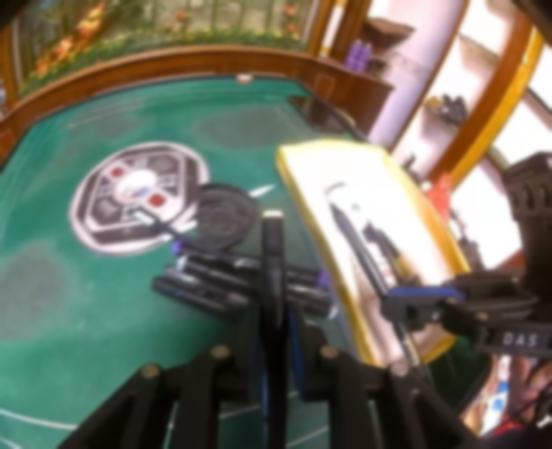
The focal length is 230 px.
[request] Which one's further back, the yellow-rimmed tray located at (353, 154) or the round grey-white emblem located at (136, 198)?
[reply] The yellow-rimmed tray.
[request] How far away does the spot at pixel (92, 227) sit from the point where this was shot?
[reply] Approximately 20.3cm.
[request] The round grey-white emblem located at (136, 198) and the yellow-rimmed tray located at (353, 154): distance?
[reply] Approximately 31.0cm.
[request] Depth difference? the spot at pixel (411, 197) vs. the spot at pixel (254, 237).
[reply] Approximately 6.4cm.
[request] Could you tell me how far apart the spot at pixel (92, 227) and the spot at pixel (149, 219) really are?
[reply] Approximately 7.6cm.
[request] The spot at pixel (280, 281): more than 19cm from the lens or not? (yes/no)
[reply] No.
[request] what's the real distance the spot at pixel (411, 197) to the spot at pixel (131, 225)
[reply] Approximately 37.7cm.
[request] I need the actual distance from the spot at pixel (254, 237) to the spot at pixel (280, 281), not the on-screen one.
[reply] Approximately 12.8cm.
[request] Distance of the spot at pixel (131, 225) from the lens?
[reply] Approximately 21.7cm.
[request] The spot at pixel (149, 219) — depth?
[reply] Approximately 22.6cm.
